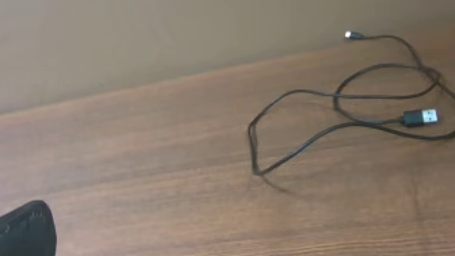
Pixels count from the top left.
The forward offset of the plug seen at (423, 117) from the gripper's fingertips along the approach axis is 28.9 centimeters.
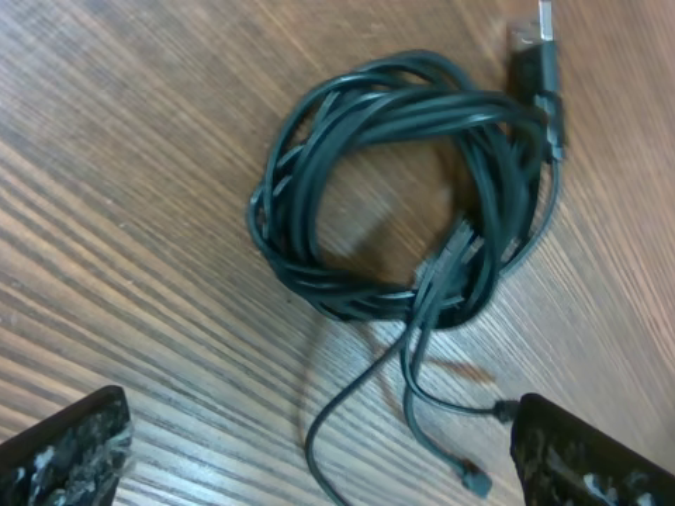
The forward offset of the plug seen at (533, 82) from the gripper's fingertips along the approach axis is 9.1 centimeters.
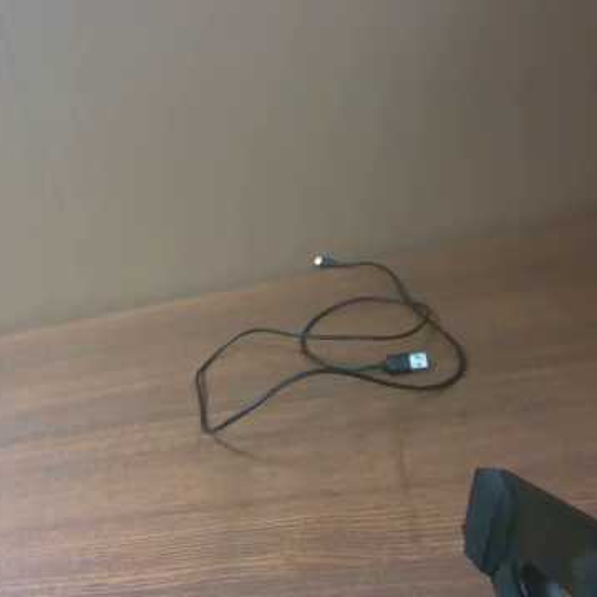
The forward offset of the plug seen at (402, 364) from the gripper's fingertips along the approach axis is 28.9 centimeters.
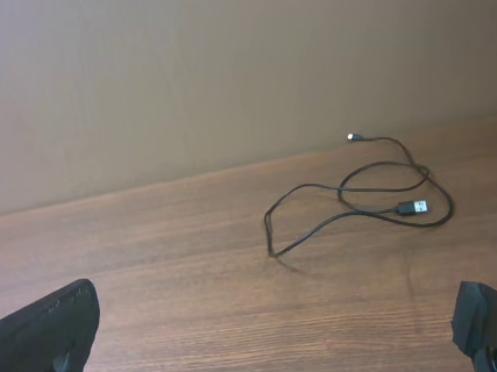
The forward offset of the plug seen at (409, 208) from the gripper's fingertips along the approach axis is 28.9 centimeters.
